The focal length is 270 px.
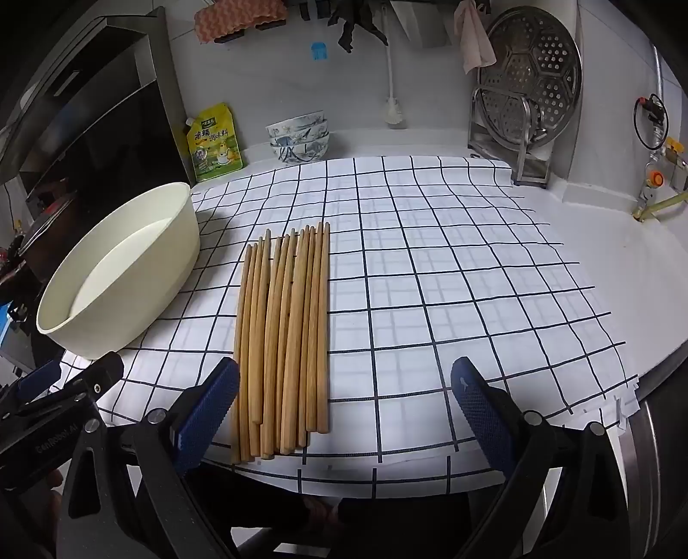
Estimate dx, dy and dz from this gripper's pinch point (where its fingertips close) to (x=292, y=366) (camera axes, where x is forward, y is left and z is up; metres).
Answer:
(0.056, 0.040, -0.017)

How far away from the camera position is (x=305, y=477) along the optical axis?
5.34 inches

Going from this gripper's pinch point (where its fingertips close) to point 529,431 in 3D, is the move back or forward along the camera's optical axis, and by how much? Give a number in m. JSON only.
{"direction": "back", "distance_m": 0.072}

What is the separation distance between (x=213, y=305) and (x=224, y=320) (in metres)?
0.027

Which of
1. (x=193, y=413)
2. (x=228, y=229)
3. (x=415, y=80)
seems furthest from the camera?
(x=415, y=80)

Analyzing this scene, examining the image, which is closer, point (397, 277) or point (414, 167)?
point (397, 277)

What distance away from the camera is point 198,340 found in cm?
21.1

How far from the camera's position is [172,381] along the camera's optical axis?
0.598ft

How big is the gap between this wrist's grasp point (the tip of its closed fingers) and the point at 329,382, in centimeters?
5.7

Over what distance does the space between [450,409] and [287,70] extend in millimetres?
632

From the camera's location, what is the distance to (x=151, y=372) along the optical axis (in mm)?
188

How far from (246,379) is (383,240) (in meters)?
0.196

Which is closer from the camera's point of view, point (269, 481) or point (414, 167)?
point (269, 481)

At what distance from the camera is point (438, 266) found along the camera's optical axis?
0.808 ft

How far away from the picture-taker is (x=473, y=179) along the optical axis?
369 mm

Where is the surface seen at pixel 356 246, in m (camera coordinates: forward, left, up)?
(0.280, -0.011, 0.051)

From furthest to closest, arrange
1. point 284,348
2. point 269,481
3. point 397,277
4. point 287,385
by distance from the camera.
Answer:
point 397,277, point 284,348, point 287,385, point 269,481

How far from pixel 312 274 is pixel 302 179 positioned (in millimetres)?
233

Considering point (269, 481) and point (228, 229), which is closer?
point (269, 481)

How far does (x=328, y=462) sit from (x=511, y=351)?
15.5cm

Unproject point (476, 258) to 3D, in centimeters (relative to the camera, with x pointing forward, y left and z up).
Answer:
(24.9, -13.5, 3.6)

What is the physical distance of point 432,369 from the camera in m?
0.175

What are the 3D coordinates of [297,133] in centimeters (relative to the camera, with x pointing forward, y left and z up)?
(39.4, 8.4, 27.8)

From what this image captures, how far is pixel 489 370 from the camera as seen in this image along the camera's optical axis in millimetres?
167

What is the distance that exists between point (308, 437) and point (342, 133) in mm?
574

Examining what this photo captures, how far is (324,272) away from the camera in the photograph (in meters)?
0.251

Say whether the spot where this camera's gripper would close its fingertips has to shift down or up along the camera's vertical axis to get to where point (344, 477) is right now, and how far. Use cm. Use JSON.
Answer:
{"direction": "down", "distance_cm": 7.6}
